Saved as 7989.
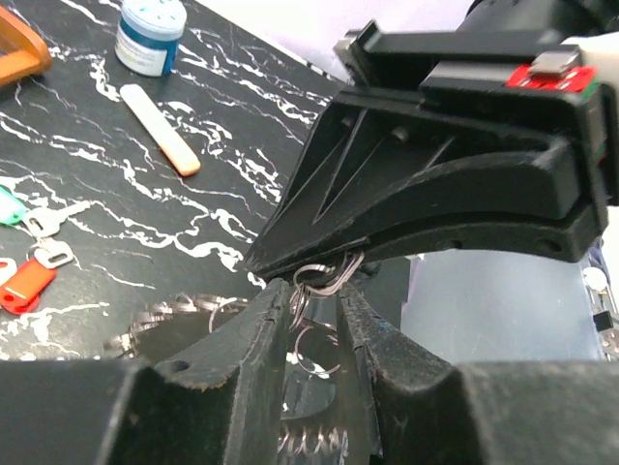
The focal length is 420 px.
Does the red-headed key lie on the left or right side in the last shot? left
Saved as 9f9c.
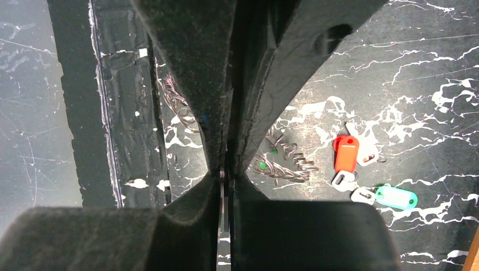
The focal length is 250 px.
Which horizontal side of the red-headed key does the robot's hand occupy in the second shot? left
